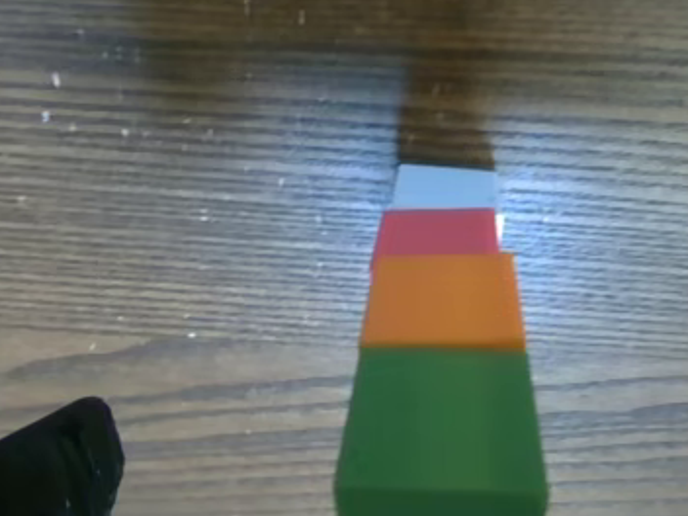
larger camera distance the white cube at (x=446, y=188) or the orange cube at (x=442, y=301) - the white cube
measured depth of the red cube at (x=440, y=231) - 125 mm
distance from camera to the small green plastic cube at (x=442, y=436) - 84 mm
depth reading for the surface at (x=223, y=489) - 237 mm
